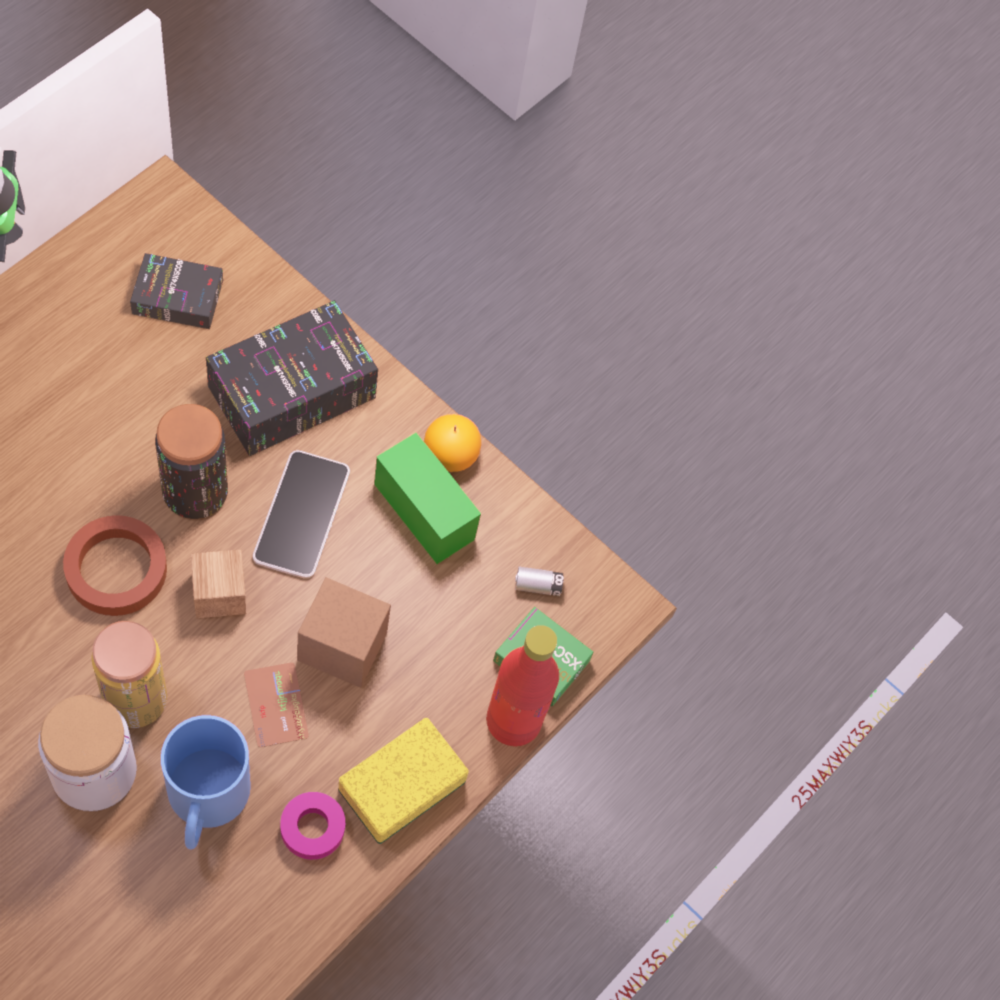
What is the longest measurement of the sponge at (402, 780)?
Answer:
0.12 m.
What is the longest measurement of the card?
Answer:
0.08 m.
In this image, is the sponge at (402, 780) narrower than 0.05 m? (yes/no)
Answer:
No.
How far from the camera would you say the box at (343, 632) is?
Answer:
1.84 m.
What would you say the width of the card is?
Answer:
0.05 m.
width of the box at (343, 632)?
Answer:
0.08 m.
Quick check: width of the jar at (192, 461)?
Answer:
0.07 m.
